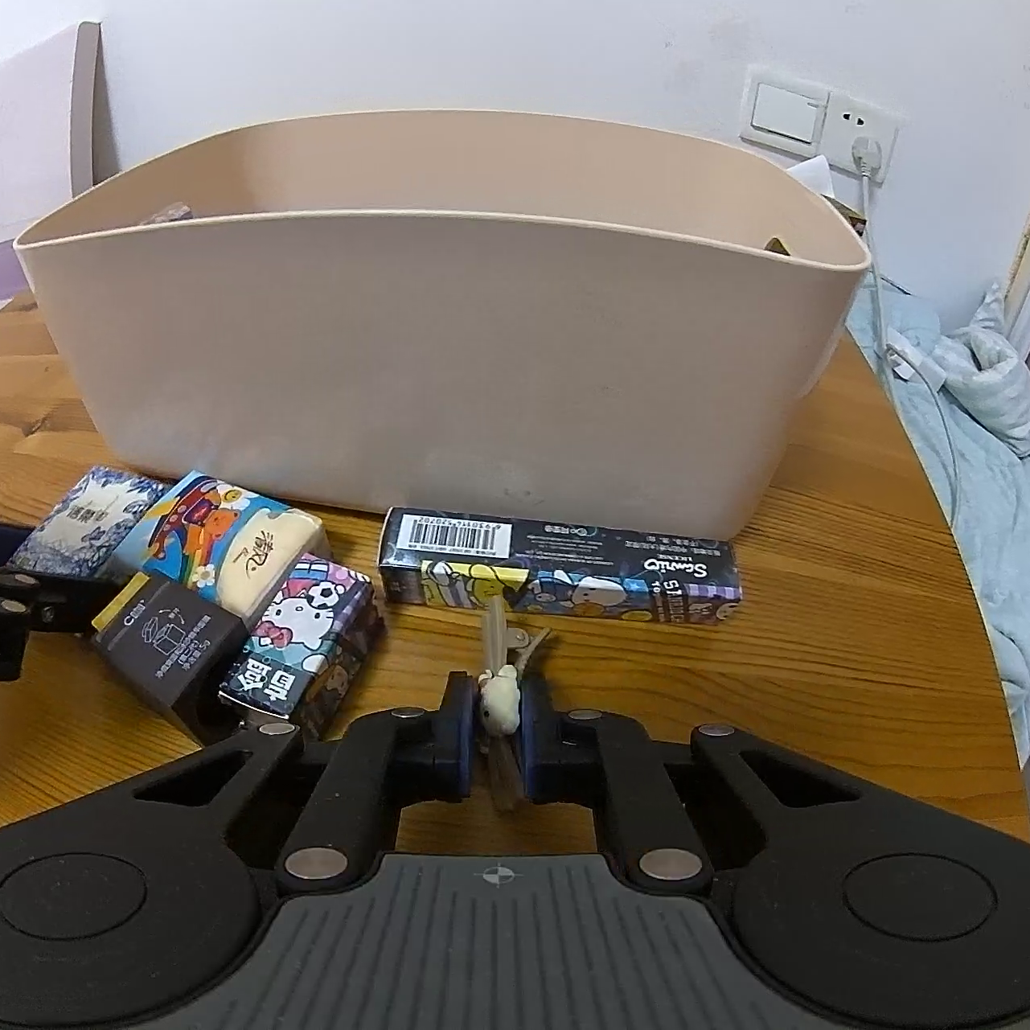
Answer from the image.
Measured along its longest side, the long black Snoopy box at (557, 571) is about 11.2 cm.
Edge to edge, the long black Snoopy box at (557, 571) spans 2.9 cm.
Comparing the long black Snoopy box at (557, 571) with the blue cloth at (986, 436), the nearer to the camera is the long black Snoopy box.
